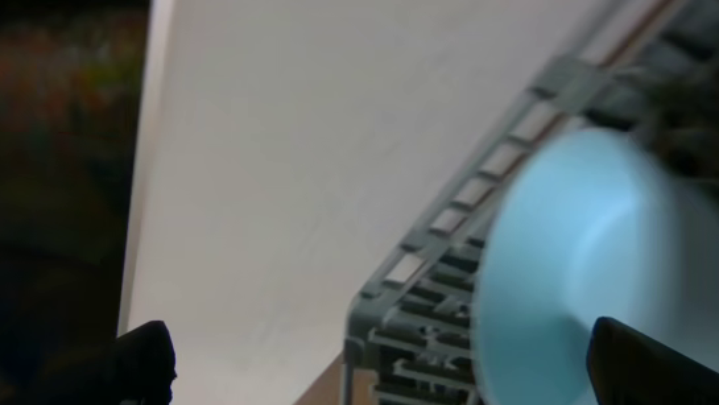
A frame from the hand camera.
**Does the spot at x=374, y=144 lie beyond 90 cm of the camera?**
nope

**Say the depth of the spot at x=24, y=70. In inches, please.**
roughly 72.8 in

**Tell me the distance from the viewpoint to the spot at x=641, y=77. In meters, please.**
roughly 0.269 m

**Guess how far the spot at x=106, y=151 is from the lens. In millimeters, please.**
roughly 1737 mm

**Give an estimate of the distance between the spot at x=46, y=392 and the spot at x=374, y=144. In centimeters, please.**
roughly 39.1 cm

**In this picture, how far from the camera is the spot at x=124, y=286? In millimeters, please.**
roughly 653 mm

